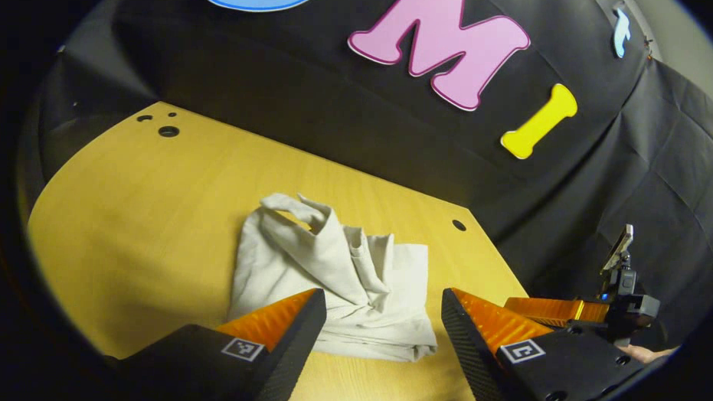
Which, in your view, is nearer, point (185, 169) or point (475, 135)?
point (185, 169)

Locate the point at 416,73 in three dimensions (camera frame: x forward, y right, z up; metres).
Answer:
(0.424, 0.115, 0.293)

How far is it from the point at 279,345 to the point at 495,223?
3.217 feet

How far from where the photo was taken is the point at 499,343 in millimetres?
70

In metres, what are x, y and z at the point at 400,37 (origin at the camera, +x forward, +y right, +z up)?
(0.362, 0.072, 0.348)

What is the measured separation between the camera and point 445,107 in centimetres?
49.2

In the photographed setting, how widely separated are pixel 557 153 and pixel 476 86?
0.437 m

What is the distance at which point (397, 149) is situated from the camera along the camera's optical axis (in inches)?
23.61

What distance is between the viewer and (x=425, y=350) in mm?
284

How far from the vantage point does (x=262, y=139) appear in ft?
1.968

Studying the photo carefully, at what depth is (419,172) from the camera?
25.99 inches

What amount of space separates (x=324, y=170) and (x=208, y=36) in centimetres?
47.2

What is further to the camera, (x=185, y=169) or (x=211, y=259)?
(x=185, y=169)

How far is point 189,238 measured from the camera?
290mm

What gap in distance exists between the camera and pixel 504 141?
56.8 cm

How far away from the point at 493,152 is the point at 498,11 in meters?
0.439

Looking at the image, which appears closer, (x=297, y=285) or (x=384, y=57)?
(x=297, y=285)
